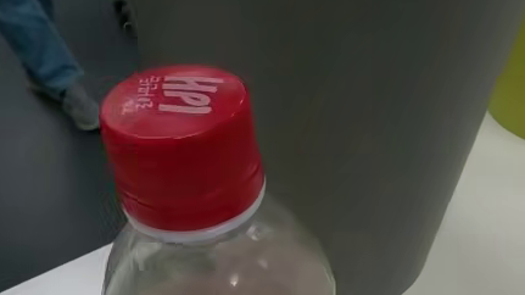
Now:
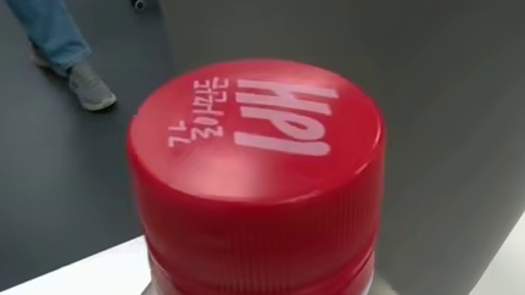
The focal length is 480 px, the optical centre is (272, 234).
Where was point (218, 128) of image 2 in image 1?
[150, 103]
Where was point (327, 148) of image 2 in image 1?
[210, 109]
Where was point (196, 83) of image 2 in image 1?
[141, 80]
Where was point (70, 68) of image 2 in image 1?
[63, 92]
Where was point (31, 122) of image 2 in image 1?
[28, 145]
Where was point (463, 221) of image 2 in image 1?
[396, 192]
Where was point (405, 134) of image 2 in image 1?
[330, 119]
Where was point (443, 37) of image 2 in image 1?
[343, 41]
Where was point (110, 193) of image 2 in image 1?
[108, 209]
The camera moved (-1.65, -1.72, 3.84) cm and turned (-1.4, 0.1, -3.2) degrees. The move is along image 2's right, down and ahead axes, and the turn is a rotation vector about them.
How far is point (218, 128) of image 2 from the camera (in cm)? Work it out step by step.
In image 1: (150, 103)
Lens distortion: small
Corrected for the turn = (150, 103) rotated by (1.4, -0.1, 3.2) degrees = (156, 84)
Disparity in x = 156 - 218 = -62 px
Pixels from centre = 156 - 272 = -116 px
Depth = (focal length * move right - pixels from centre * move ahead) / disparity = (480 * (-1.65) - (-116) * 3.84) / (-62) = (-792 - (-445.44)) / (-62) = -346.56 / (-62) = 5.6 cm
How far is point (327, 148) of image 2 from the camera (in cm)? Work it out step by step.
In image 1: (210, 109)
Lens distortion: small
Corrected for the turn = (210, 109) rotated by (1.4, -0.1, 3.2) degrees = (216, 93)
Disparity in x = 216 - 327 = -111 px
Pixels from centre = 216 - 272 = -56 px
Depth = (focal length * move right - pixels from centre * move ahead) / disparity = (480 * (-1.65) - (-56) * 3.84) / (-111) = (-792 - (-215.04)) / (-111) = -576.96 / (-111) = 5.2 cm
